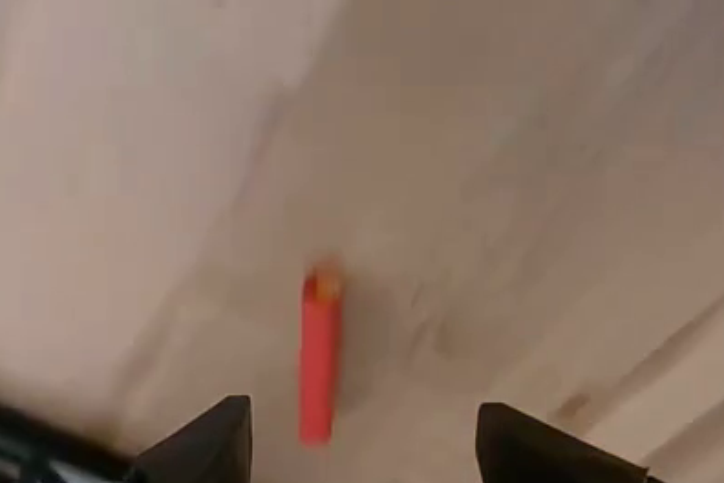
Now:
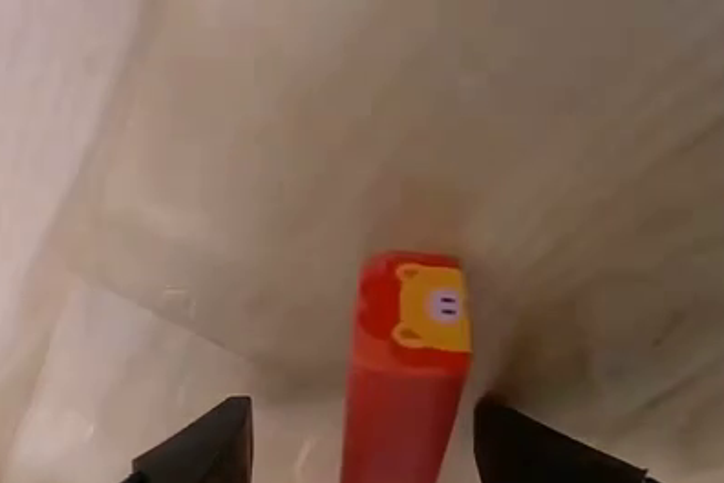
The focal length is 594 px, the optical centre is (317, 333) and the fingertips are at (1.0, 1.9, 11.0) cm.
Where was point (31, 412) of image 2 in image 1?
[151, 373]
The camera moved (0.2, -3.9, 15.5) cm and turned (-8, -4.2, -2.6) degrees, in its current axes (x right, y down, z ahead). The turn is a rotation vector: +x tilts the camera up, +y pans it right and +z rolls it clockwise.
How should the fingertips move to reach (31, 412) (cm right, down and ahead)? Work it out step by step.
Match in image 1: (151, 373)
Lens distortion: small
Without the rotation = (151, 373) rotated by (8, 4.2, 2.6) degrees = (197, 283)
Disparity in x = 197 - 31 = 166 px
Pixels from centre = 197 - 317 = -120 px
Depth = (focal length * move right - pixels from centre * move ahead) / disparity = (594 * 0.2 - (-120) * 15.5) / 166 = (118.8 - (-1860)) / 166 = 1978.8 / 166 = 11.9 cm
Right of the camera = (x - centre x) * depth / focal length = (31 - 317) * 11.9 / 594 = -5.7 cm
Down from the camera = (y - centre y) * depth / focal length = (412 - 333) * 11.9 / 594 = 1.6 cm
Offset = (right, down, depth) - fingertips = (-5.7, 1.6, 11.9) - (1.0, 1.9, 11.0) = (-6.7, -0.3, 0.9) cm
Between the fingers? no
